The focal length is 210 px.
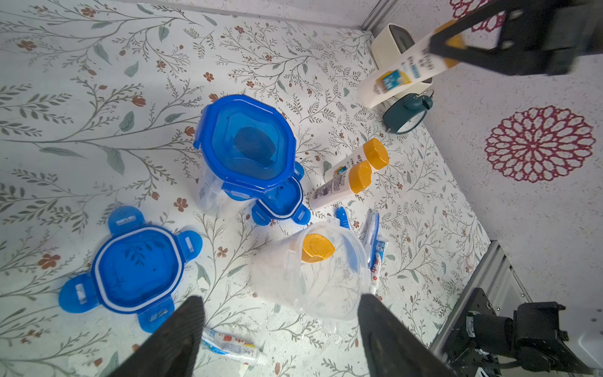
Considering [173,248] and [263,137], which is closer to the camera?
[263,137]

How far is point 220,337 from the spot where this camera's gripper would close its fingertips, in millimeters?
196

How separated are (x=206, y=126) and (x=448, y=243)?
591mm

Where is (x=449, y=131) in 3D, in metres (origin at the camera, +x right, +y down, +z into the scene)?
(0.499, -0.159, 0.644)

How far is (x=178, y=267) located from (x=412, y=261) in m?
0.426

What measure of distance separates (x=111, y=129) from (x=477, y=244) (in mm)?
811

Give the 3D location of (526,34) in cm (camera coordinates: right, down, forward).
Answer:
(20.2, -12.0, 17.7)

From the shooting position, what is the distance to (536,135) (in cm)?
50.8

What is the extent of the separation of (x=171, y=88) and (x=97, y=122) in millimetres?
104

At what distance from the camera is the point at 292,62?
46.1 cm

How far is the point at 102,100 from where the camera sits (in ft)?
0.884

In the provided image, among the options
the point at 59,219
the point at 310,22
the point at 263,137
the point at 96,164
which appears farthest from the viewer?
the point at 310,22

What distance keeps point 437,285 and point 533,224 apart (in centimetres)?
36.1

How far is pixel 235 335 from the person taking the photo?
9.86 inches

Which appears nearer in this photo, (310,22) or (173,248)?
(173,248)

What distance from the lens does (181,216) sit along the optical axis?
267 millimetres

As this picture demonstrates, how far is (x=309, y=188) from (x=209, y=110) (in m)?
0.236

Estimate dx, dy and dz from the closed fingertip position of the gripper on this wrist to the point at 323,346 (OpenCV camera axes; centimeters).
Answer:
(5.1, 15.6, 19.5)

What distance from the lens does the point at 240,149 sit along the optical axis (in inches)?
6.98

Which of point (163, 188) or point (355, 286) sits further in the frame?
point (163, 188)

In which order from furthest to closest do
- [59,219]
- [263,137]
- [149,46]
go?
[149,46] > [59,219] > [263,137]

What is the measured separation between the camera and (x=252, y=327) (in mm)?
261

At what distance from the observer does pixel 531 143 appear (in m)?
0.517

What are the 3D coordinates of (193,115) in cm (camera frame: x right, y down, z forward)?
(-13.9, -9.9, 31.7)

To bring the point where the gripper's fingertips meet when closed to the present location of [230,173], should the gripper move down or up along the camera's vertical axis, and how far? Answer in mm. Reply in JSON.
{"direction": "up", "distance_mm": 59}

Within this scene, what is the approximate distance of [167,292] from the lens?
0.230 metres

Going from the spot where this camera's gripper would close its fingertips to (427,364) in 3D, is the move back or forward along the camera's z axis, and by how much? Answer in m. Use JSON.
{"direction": "back", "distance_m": 0.039}
